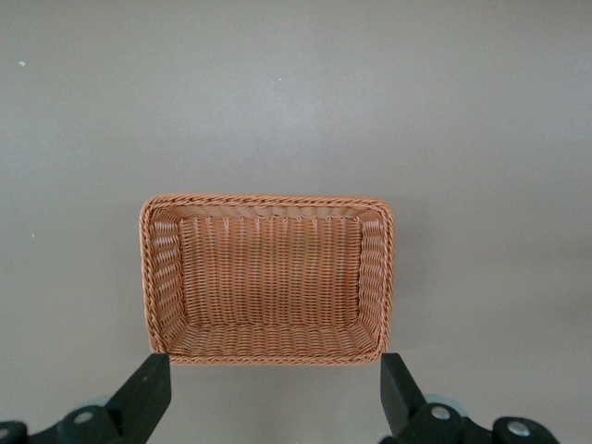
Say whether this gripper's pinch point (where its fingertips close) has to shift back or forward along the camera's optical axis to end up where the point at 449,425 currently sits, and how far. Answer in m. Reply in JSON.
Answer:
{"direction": "back", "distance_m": 0.066}

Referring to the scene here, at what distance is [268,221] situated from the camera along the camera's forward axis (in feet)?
1.758

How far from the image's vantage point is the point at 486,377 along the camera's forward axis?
0.595 meters

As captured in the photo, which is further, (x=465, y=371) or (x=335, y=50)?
(x=465, y=371)

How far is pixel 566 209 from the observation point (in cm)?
54.8

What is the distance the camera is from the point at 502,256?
55.9cm

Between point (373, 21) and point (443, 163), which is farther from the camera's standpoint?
point (443, 163)

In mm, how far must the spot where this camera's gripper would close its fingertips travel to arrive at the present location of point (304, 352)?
384

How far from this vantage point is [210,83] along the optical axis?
503 millimetres

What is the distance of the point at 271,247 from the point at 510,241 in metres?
0.371

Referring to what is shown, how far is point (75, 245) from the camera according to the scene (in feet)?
1.768

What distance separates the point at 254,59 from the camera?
49.9cm

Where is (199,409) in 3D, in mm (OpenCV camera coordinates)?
(-165, 304, 591)

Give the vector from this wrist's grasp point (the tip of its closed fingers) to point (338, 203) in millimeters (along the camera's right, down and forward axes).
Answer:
(63, -93, 320)

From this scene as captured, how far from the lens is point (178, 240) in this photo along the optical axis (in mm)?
536

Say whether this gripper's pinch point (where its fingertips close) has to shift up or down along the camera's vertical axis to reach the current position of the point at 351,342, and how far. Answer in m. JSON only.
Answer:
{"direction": "down", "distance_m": 0.116}

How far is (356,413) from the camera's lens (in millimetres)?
599

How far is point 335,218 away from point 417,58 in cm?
25.5

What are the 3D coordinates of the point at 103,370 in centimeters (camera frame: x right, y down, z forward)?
(-31.7, 23.4, 57.5)

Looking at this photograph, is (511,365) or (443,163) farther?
(511,365)

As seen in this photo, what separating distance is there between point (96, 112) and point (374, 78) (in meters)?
0.398

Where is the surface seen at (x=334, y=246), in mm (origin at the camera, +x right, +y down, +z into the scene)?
(54, 31, 548)

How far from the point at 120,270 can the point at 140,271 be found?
0.098ft

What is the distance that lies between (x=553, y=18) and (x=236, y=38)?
1.457 feet

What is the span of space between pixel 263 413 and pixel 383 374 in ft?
1.722
